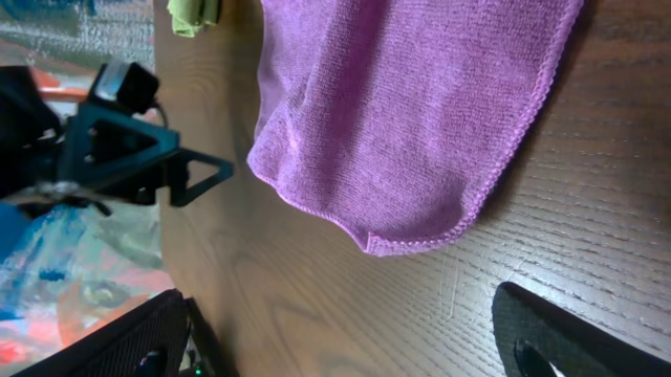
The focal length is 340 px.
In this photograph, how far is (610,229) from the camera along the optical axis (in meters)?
0.111

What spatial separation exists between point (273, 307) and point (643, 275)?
0.295 meters

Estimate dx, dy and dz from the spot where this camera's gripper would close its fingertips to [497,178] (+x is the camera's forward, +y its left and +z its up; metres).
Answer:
(0.038, -0.065, 0.038)

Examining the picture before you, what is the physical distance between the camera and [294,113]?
0.209 metres

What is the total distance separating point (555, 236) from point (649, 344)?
40mm

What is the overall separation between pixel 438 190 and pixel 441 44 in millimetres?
67

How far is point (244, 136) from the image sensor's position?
14.59 inches

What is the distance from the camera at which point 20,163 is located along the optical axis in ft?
0.932

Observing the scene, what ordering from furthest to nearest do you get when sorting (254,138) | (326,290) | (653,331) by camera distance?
(254,138), (326,290), (653,331)

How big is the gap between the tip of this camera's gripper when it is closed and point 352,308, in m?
0.144

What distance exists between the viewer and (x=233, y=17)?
376 mm

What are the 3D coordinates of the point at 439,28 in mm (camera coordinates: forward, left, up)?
(151, -48, 71)

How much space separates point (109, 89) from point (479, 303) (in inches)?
13.18

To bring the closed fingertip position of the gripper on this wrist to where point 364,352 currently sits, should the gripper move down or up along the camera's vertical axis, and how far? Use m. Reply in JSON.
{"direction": "down", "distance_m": 0.074}

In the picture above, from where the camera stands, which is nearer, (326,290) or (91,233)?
(326,290)

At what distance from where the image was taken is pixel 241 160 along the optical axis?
382 mm

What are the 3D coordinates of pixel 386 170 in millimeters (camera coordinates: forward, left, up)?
(192, -30, 10)

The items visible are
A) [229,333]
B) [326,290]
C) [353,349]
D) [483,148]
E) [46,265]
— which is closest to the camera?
[483,148]

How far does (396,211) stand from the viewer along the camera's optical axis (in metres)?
0.189

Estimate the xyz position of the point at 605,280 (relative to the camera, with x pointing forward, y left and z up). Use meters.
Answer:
(0.113, -0.092, -0.031)

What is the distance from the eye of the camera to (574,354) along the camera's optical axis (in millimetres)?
61

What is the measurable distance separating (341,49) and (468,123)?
0.265 feet

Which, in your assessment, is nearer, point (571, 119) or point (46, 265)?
point (571, 119)

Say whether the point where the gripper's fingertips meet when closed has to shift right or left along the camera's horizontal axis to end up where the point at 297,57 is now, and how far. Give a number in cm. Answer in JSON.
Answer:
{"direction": "left", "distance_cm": 2.7}

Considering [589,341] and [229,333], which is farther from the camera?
[229,333]

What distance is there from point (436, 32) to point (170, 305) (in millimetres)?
149

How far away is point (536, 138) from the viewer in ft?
0.421
